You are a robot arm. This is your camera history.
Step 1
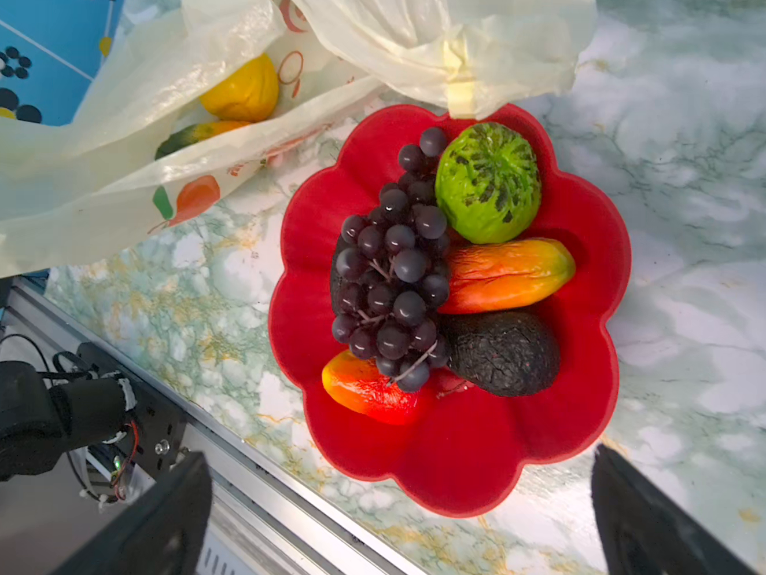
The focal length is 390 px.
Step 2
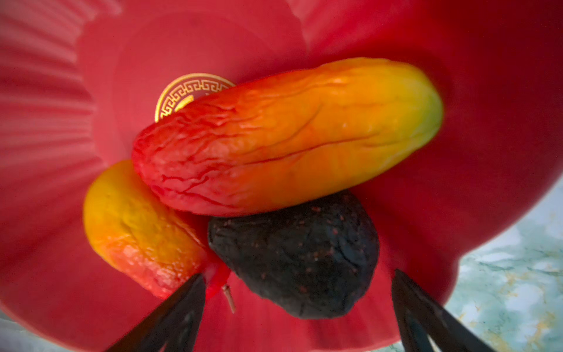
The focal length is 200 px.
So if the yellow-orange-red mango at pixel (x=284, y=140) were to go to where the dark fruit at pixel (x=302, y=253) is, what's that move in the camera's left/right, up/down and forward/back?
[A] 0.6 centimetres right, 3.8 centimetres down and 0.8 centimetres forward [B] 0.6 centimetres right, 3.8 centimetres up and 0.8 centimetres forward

[A]

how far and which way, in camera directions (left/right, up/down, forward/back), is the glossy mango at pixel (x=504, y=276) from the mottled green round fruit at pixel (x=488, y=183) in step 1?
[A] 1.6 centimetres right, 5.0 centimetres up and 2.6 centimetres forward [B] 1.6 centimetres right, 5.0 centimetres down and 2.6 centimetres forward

[B]

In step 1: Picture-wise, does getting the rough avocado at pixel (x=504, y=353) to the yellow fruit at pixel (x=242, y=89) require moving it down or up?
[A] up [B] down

[A]

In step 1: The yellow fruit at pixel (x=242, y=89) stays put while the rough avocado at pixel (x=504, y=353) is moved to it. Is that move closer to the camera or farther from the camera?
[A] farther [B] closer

[A]

